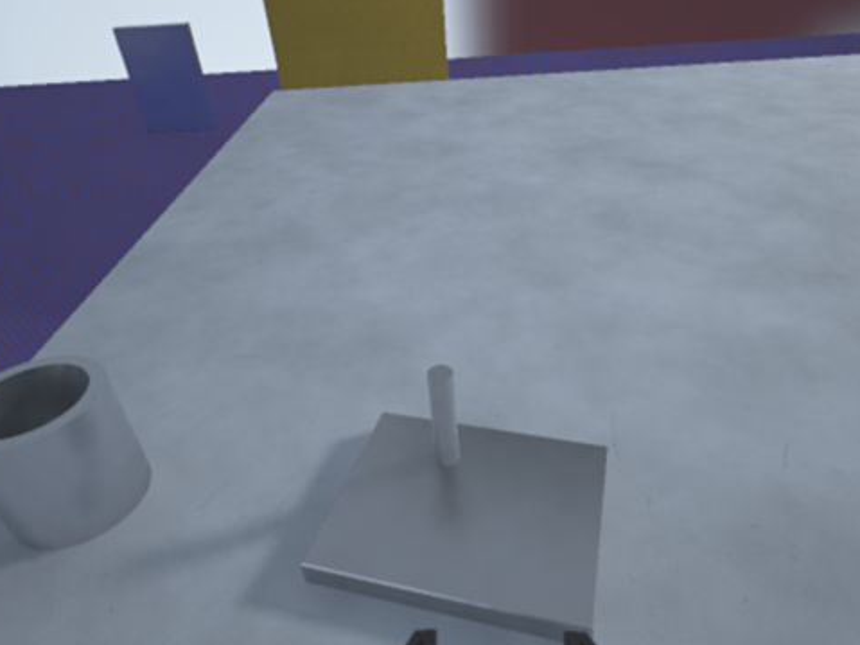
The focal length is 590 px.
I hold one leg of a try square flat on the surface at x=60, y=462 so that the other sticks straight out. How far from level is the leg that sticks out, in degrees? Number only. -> 0
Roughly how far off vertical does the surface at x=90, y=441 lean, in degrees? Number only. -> 0
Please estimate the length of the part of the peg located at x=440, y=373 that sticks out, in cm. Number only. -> 3.7
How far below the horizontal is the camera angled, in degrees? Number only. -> 34
